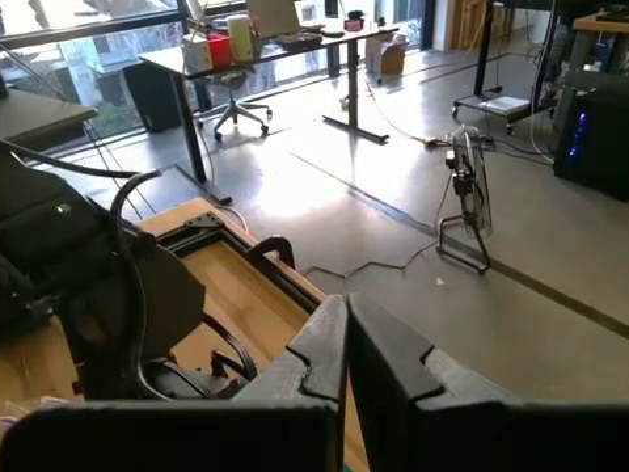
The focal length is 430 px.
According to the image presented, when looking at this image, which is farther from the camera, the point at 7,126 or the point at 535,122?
the point at 535,122

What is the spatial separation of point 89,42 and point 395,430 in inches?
155.92

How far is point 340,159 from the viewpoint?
306.2 cm

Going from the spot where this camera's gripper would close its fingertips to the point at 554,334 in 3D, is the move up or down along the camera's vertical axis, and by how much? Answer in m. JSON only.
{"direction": "down", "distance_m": 0.363}

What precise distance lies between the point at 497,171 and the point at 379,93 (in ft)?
5.850

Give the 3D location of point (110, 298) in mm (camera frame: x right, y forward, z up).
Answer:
(-120, 248, -37)

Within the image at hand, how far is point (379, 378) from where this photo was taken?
74 mm

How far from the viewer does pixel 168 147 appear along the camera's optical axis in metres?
3.365

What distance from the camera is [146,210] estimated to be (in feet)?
8.425

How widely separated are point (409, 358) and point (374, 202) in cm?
251.2

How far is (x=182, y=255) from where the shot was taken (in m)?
0.783

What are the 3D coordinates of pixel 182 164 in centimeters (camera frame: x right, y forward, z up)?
(-96.0, 307.5, 52.1)

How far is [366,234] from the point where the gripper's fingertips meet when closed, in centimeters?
219.4

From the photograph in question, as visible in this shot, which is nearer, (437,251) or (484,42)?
(437,251)

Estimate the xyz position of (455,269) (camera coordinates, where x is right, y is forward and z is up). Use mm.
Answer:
(662, 2003, -157)

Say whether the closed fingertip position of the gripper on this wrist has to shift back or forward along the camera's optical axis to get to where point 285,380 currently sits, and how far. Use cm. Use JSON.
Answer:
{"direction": "back", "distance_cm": 4.7}

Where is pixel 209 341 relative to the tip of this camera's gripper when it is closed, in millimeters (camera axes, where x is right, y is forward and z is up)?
(-162, 502, -134)

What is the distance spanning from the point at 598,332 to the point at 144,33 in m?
3.642

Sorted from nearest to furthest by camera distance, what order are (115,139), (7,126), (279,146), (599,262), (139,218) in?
(7,126) < (599,262) < (139,218) < (279,146) < (115,139)

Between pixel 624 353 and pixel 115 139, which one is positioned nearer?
pixel 624 353

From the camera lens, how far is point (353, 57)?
310.5cm

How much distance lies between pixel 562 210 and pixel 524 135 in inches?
41.45

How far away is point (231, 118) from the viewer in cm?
373.7

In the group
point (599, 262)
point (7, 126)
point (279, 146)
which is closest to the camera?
point (7, 126)

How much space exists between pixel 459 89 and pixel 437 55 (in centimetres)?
128.5

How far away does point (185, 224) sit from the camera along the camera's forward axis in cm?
84.6

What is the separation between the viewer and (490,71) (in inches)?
160.87
